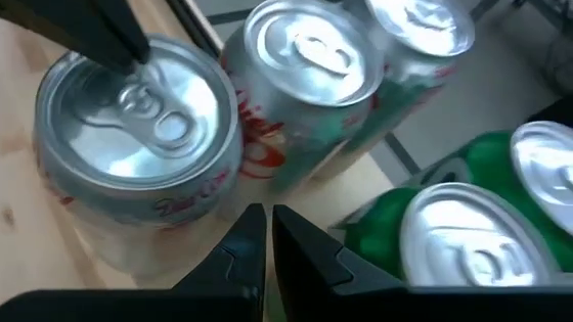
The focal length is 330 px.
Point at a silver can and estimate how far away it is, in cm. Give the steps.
Pixel: (137, 133)
Opposite edges: (36, 152), (236, 119)
Size in the image = √((236 - 36)² + (152 - 119)²) = 203 px
Physical size ≈ 5.5 cm
Distance from the camera = focal length · physical size / size in the image = 330 · 5.5 / 203 = 8.9 cm
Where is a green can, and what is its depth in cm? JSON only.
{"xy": [517, 164], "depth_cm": 12.2}
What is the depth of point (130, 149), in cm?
8.8
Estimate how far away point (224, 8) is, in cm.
175.3
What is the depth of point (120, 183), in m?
0.084
